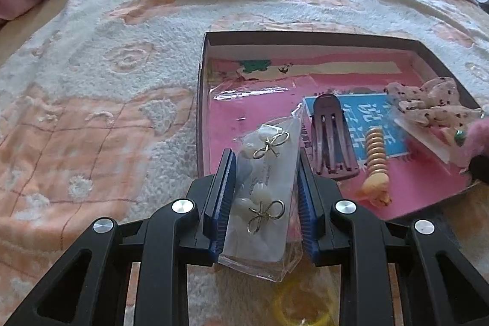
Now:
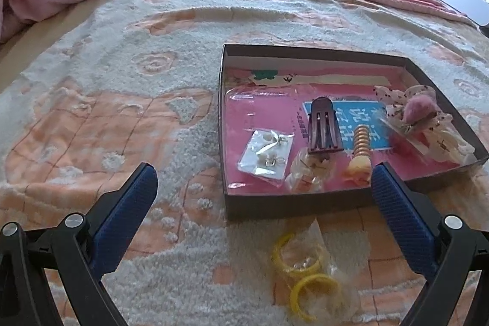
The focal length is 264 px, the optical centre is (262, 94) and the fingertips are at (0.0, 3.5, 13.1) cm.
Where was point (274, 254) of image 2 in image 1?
[275, 307]
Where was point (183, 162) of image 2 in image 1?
[159, 188]
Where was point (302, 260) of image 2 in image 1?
[309, 315]
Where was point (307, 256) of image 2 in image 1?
[315, 310]
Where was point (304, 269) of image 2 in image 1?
[311, 325]
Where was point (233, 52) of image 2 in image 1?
[217, 41]
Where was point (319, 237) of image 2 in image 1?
[330, 285]
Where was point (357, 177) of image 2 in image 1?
[373, 196]
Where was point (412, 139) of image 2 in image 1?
[431, 141]
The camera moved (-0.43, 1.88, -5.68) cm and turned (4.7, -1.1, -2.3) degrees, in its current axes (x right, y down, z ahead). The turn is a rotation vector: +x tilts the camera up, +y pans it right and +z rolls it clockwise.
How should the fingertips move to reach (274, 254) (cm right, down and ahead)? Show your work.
Same point in image 1: (275, 307)
Lens distortion: too large to triangulate
Depth by eye: about 15.9 cm
Right of the camera: about 0.9 cm
Down from the camera: about 11.1 cm
Offset = (right, down, depth) - fingertips = (0.9, 11.1, 15.9) - (0.0, 3.5, 13.1) = (0.9, 7.6, 2.8) cm
Between the fingers? no
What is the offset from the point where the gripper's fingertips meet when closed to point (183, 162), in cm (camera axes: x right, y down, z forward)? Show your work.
Same point in image 1: (159, 188)
Lens distortion: too large to triangulate
Depth by eye: about 23.1 cm
Right of the camera: about -7.3 cm
Down from the camera: about 6.2 cm
Offset = (right, down, depth) - fingertips = (-7.3, 6.2, 23.1) - (0.0, 3.5, 13.1) = (-7.3, 2.7, 10.0) cm
Between the fingers? no
